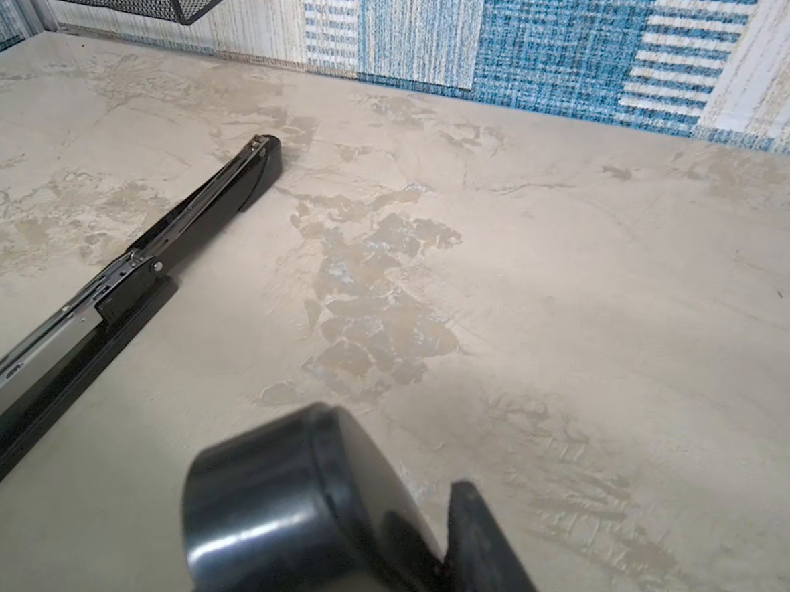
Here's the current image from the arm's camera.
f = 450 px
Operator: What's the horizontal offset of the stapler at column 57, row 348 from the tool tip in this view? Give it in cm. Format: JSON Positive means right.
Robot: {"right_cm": -16}
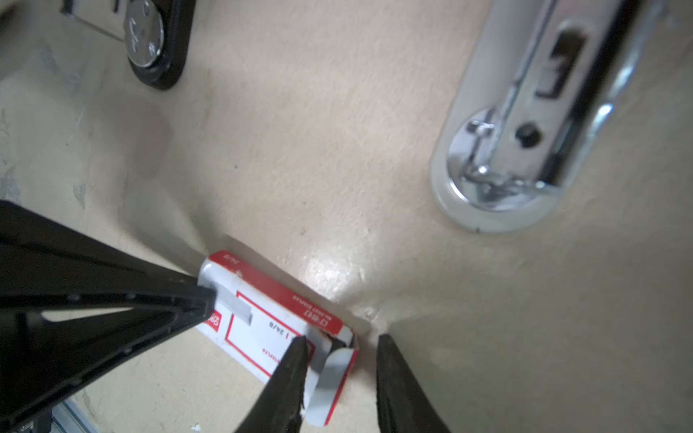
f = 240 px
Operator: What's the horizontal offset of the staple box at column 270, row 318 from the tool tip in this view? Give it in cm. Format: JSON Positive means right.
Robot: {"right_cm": -3}
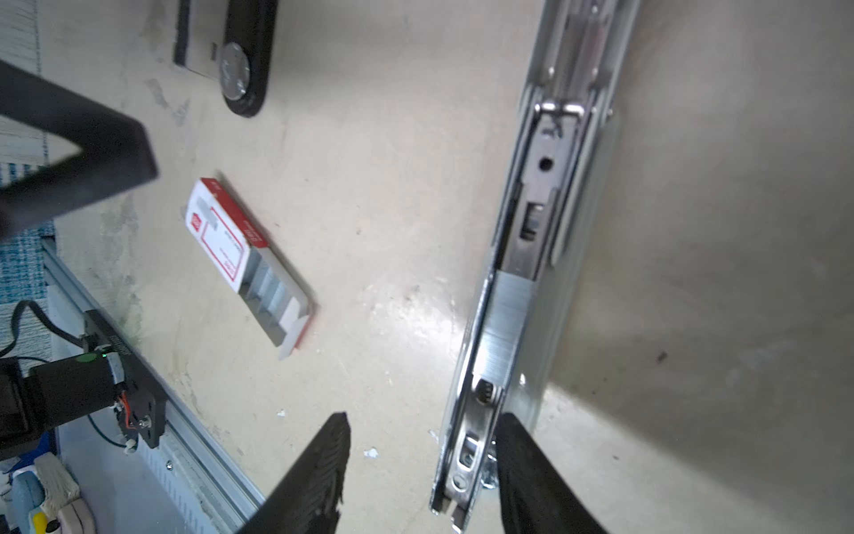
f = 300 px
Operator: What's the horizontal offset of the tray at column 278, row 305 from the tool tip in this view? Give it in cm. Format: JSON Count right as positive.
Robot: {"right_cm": -9}
